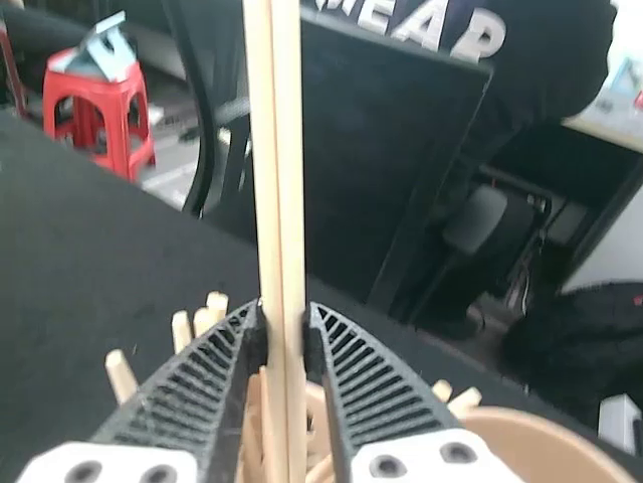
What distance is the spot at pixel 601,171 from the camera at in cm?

Roughly 124.4 centimetres from the viewpoint.

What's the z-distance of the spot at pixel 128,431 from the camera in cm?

8.2 centimetres, roughly.

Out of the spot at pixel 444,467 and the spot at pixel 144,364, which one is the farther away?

The spot at pixel 144,364 is farther.

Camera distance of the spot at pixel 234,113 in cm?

69.3 centimetres or so.

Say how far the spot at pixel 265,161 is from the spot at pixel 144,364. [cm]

It comes to 25.9 centimetres.

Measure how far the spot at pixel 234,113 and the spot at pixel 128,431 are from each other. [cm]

About 65.5 centimetres, straight-line.

